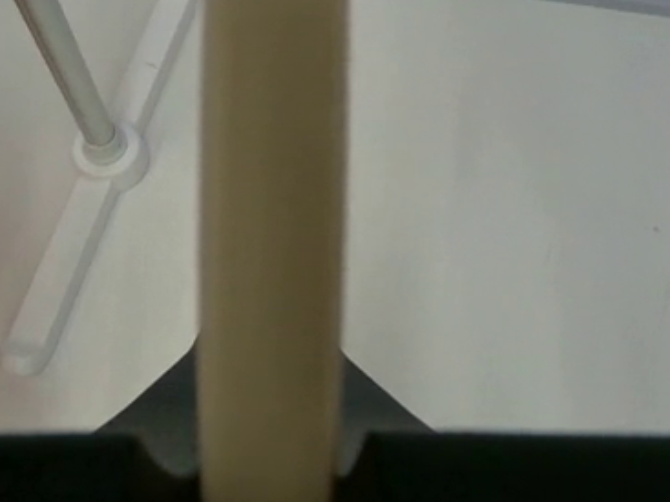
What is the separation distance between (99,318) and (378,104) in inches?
11.26

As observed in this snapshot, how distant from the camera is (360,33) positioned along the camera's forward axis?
2.088 feet

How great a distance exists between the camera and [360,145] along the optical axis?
0.59 meters

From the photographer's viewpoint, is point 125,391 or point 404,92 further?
point 404,92

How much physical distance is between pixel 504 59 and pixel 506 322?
23.9cm

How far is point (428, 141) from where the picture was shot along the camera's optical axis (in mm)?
591

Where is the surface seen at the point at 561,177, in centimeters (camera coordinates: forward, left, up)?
(57.9, -17.8, 5.8)

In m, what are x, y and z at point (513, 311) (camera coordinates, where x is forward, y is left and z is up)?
(0.535, -0.129, -0.043)

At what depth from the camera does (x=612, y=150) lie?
0.59 m

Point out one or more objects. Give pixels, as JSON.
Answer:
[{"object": "hanger", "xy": [269, 135]}]

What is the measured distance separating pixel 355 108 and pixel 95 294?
26.1cm

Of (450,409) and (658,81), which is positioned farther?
(658,81)

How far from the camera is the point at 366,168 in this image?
1.904 ft

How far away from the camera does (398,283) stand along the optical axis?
0.54 meters

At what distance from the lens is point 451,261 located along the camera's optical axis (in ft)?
1.80

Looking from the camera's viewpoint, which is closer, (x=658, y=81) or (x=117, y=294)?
(x=117, y=294)

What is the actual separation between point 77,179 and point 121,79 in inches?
4.49

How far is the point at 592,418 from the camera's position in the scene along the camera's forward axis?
50.5 centimetres
